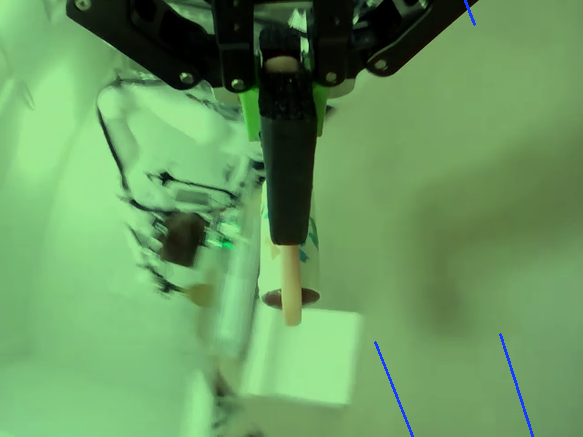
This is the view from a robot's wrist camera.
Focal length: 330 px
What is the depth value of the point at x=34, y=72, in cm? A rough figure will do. 200 centimeters
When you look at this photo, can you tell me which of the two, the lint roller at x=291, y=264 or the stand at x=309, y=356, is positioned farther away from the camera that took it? the stand
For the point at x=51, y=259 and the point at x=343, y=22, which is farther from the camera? the point at x=51, y=259
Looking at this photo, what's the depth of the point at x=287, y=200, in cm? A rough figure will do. 14 centimeters
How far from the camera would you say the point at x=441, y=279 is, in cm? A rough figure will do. 24 centimeters
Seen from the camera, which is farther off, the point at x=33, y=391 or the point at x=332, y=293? the point at x=33, y=391
